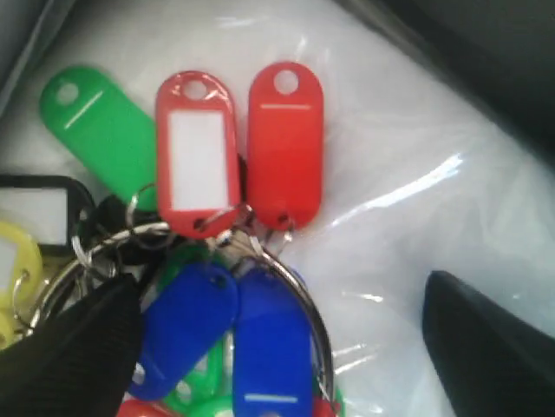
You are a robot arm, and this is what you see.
Distance (the spot at x=346, y=314, the key tags seen at x=200, y=156) - 67 mm
the spot at x=355, y=109 vs the key tags seen at x=200, y=156 nearer - the key tags seen at x=200, y=156
sensor-to-spot at x=48, y=262 distance - 119 mm
dist the spot at x=432, y=336 to the spot at x=362, y=323 - 24 mm
direct distance the spot at x=276, y=49–the spot at x=128, y=339 - 92 mm
